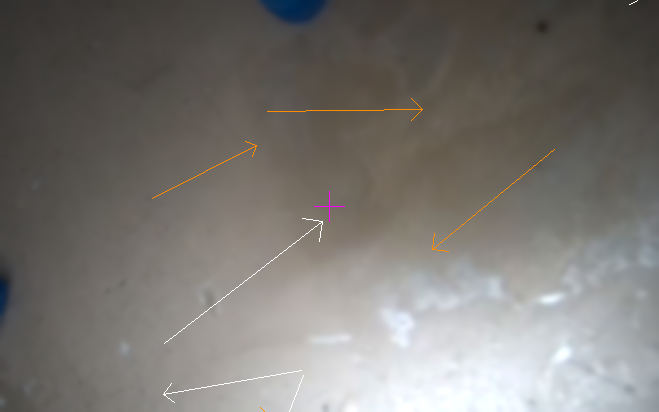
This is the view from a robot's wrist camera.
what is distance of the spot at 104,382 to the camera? About 6.6in
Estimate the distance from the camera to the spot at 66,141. About 6.0in
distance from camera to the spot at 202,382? About 6.2in
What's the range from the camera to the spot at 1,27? About 5.9in
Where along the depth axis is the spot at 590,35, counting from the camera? About 4.9in
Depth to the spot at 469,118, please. About 5.1in
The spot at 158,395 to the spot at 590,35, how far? About 5.8in
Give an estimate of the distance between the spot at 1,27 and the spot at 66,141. About 1.6in
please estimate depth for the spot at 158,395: About 6.4in
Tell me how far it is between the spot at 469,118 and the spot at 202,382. About 4.1in
